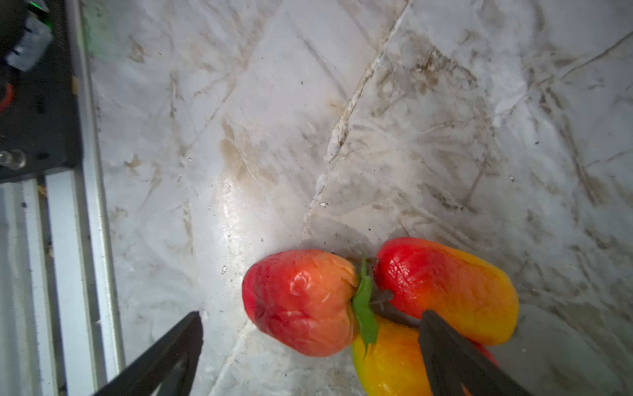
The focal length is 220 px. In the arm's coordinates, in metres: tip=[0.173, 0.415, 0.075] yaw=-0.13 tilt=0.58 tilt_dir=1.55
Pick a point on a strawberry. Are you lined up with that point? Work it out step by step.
Strawberry: pixel (301, 302)
Going straight down, the gripper lands at: (311, 312)
Error right in the picture ≈ -0.006 m
Error up in the picture ≈ 0.004 m
Picture right, in the arm's axes = (cos(yaw), sin(yaw)) = (cos(-0.13), sin(-0.13)) = (0.992, -0.130)
Picture up, in the arm's axes = (-sin(yaw), cos(yaw)) = (0.130, 0.992)
Move = error right × picture right + error up × picture up = -0.006 × (0.992, -0.130) + 0.004 × (0.130, 0.992) = (-0.005, 0.005) m
Goal = tip + move = (0.173, 0.415) + (-0.005, 0.005) = (0.168, 0.420) m
Distance to move = √((-0.005)² + 0.005²) = 0.007 m
Lined up (within 0.02 m)? 0.007 < 0.02, so yes
